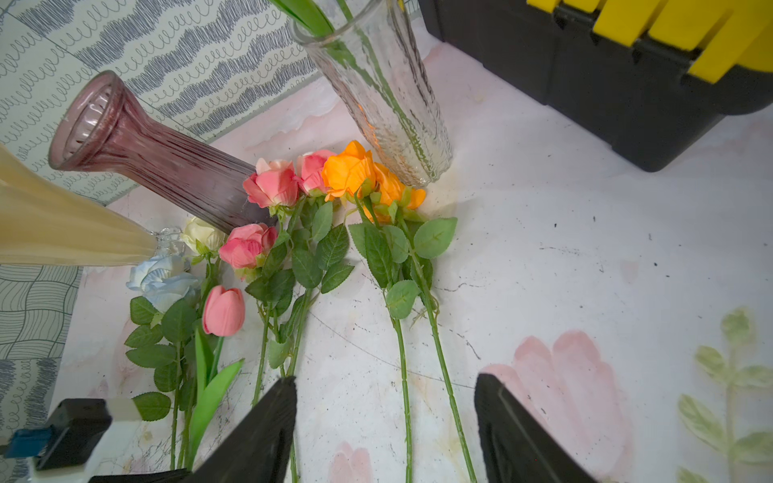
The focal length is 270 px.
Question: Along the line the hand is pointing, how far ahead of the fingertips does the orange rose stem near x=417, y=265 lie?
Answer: 16.1 cm ahead.

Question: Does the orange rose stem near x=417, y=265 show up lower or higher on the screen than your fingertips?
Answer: In the photo, the orange rose stem near x=417, y=265 appears higher than the fingertips.

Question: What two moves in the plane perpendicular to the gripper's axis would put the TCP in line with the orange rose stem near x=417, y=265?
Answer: It's 3.1 cm right and 5.4 cm down.

